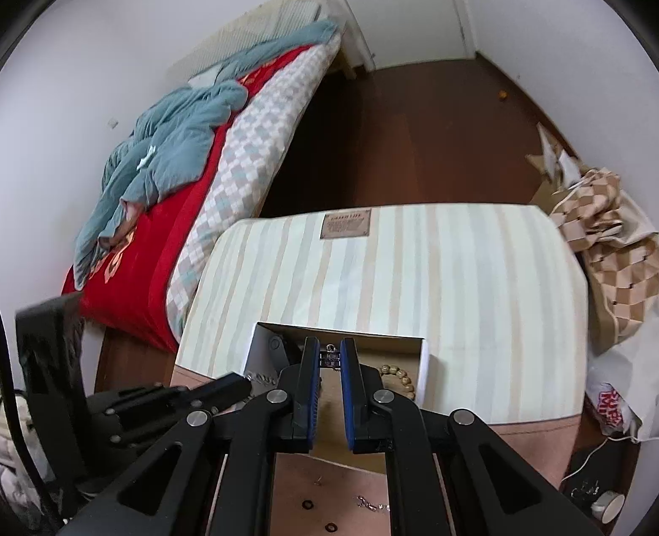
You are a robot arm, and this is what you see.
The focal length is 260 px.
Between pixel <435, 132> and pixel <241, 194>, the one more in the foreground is pixel <241, 194>.
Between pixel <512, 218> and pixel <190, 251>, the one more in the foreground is pixel <512, 218>.
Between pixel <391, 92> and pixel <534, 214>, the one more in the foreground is pixel <534, 214>.
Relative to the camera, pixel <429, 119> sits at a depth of 112.9 cm.
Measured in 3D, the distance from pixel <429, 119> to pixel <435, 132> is 13.7 cm.
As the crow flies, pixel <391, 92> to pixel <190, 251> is 160.4 cm.
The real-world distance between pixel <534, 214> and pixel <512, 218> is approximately 3.6 cm.
